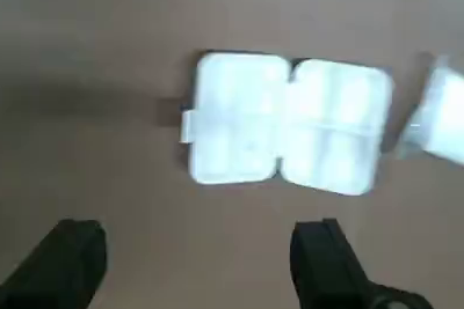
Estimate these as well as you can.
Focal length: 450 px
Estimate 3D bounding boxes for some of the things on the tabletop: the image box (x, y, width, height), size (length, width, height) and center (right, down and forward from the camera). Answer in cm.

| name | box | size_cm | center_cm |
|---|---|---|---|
| open white plastic case | [182, 52, 210, 144] | [17.0, 11.5, 1.7] | [4.6, -2.6, 38.7] |

